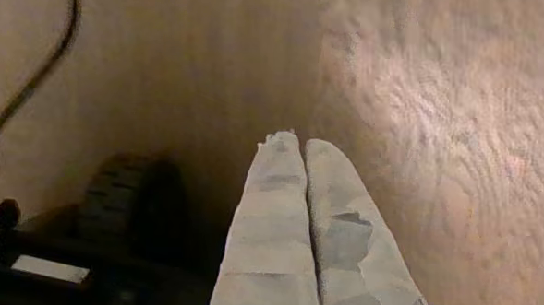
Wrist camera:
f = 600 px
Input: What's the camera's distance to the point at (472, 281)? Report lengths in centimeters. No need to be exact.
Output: 63 cm or so.
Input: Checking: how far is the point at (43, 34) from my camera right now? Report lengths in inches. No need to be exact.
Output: It's 25 in away.
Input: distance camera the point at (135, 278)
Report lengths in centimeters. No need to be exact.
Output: The point at (135, 278) sits about 49 cm away.
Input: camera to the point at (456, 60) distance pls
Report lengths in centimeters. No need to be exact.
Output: About 51 cm from the camera.
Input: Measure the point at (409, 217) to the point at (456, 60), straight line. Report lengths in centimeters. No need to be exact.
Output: Around 18 cm, point to point.
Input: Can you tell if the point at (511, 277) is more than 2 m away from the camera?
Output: no
